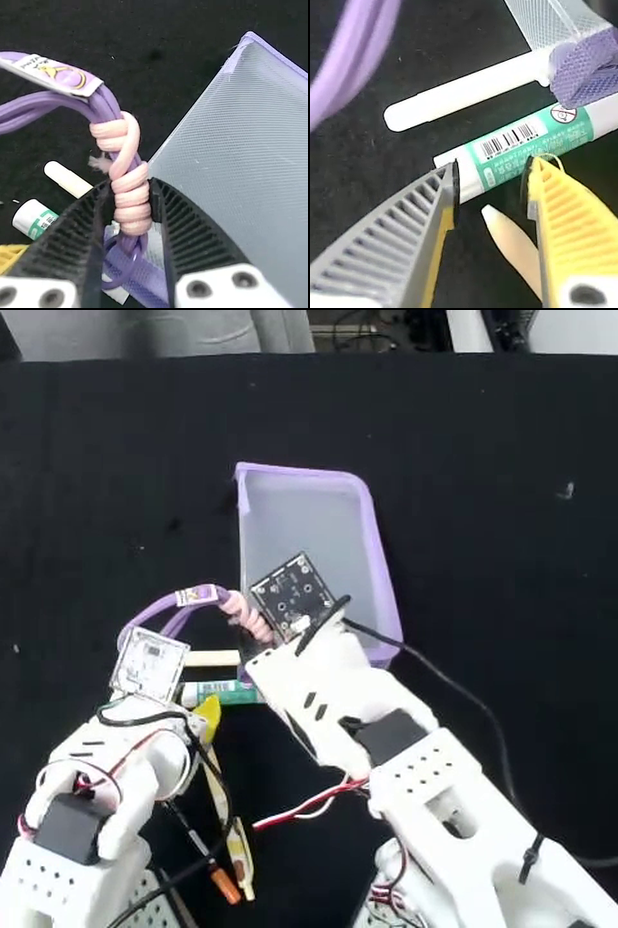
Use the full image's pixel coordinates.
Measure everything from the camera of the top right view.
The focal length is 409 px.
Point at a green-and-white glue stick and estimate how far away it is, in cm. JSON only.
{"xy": [534, 142], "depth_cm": 18.3}
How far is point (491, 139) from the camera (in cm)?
18.4
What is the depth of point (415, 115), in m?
0.19
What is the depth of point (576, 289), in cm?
7.5
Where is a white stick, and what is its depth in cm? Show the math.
Location: (466, 92)
Opposite edges: (467, 75), (476, 104)
Apparent size = √((476 − 467)² + (104 − 75)²) = 30 px
Real size ≈ 1.4 cm
Distance = focal length × real size / apparent size = 409 × 1.4 / 30 = 19.1 cm
